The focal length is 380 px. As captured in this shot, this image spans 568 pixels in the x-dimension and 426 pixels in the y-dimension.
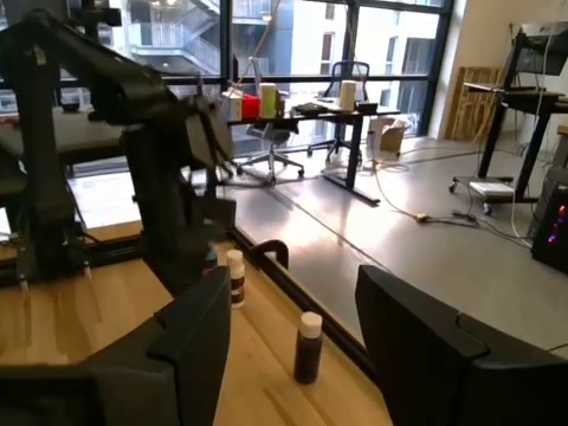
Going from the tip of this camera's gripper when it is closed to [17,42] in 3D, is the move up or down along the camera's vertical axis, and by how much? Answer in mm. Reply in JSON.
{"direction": "up", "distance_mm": 242}

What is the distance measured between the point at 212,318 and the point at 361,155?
452.2cm

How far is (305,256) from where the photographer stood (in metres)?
2.513

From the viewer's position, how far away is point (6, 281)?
2.163ft

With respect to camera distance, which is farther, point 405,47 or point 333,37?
point 405,47

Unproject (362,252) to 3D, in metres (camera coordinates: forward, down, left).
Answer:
(2.606, 0.266, -0.525)

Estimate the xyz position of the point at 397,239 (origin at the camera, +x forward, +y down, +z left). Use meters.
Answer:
(2.803, 0.191, -0.809)

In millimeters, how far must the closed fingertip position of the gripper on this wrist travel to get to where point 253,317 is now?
552

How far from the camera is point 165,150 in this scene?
0.388 m

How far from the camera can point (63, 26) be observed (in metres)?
0.456

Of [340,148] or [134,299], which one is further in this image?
[340,148]

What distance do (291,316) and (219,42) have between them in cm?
363.9

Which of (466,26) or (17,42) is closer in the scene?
(17,42)

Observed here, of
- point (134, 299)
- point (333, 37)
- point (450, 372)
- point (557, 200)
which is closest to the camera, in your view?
point (450, 372)

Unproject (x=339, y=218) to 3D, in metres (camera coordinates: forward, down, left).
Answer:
(3.083, 0.042, -0.434)

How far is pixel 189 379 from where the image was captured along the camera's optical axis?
6.3 centimetres

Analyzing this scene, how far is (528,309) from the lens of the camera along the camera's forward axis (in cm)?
214.1

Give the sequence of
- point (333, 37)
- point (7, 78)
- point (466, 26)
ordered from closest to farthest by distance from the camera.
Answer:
point (7, 78) → point (333, 37) → point (466, 26)

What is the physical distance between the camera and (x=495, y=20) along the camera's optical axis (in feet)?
16.522

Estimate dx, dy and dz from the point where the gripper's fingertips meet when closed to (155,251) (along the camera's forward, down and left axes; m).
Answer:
(0.321, 0.026, 0.152)

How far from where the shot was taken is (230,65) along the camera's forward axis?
12.290 ft

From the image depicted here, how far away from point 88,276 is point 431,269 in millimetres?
2208

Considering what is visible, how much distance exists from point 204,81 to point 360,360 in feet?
11.922

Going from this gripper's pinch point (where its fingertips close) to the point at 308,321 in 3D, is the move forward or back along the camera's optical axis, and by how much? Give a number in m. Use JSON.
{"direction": "forward", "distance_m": 0.377}

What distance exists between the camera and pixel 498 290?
2.302m

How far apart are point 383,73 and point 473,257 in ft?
10.271

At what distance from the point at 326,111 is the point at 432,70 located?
3.149 m
